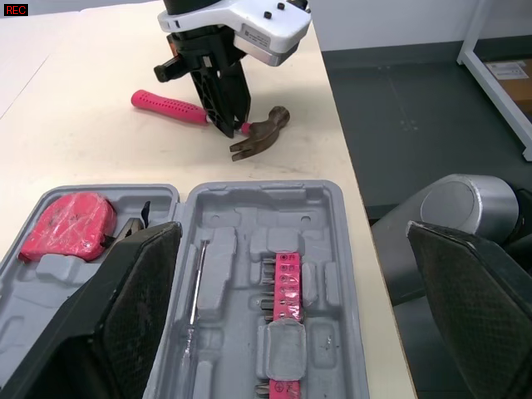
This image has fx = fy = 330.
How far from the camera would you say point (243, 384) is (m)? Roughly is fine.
Around 0.18 metres
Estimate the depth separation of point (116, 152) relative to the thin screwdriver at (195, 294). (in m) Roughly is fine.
Around 0.12 metres
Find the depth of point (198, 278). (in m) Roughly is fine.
Around 0.22 metres
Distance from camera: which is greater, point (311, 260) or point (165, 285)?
Point (311, 260)
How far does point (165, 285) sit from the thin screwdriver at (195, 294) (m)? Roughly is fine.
Around 0.13 metres
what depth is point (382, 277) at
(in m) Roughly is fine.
Around 0.23 metres
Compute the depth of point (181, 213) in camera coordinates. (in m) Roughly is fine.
Around 0.25 metres
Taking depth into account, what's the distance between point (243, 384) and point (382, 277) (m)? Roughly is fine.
Around 0.11 metres
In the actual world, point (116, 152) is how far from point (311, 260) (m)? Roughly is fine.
Around 0.23 metres
